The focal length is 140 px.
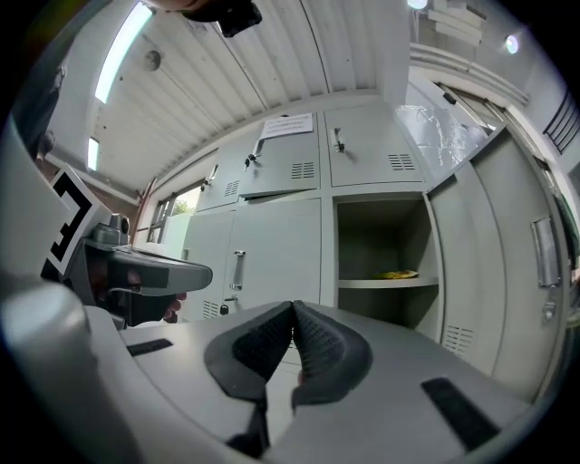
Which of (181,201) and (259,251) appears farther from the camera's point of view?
(181,201)

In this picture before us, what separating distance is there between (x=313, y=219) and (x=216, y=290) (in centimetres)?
36.7

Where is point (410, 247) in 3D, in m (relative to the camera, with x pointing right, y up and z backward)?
(0.442, -0.053, -0.420)

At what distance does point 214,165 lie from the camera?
0.632 m

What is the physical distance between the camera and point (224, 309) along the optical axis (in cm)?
29.9

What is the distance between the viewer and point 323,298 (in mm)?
278

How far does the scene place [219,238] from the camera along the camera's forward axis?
0.438 metres

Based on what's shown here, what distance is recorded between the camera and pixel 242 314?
79 millimetres

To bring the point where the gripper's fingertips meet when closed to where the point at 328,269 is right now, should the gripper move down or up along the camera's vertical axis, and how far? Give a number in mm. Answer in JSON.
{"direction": "down", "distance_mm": 26}

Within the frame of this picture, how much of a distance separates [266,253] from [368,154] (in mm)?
408

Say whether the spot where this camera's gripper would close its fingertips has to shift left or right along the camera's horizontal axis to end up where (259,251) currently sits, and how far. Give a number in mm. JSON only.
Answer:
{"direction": "left", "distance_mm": 82}

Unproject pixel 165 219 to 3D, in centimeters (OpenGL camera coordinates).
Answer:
(-286.2, 31.5, -242.4)

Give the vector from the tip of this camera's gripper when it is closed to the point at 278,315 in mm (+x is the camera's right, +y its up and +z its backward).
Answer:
(-3, -4, 19)

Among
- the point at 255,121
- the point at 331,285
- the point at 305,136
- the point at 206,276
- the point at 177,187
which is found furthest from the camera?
the point at 177,187

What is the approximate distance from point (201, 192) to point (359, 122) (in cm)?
74.9

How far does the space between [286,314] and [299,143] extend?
51.3cm

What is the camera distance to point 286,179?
15.64 inches

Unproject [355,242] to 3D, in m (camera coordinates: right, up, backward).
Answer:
(0.310, -0.043, -0.643)

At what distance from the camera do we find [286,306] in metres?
0.099

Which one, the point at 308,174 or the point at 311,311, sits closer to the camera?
the point at 311,311

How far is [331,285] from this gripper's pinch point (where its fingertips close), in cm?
20.5

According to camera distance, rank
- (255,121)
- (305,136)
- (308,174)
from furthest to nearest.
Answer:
(255,121)
(305,136)
(308,174)

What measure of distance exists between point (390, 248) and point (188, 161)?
283.9 centimetres

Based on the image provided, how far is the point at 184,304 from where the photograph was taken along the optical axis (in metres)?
0.406

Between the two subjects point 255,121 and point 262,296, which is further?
point 255,121

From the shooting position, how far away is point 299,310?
96 mm

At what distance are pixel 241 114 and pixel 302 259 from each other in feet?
6.590
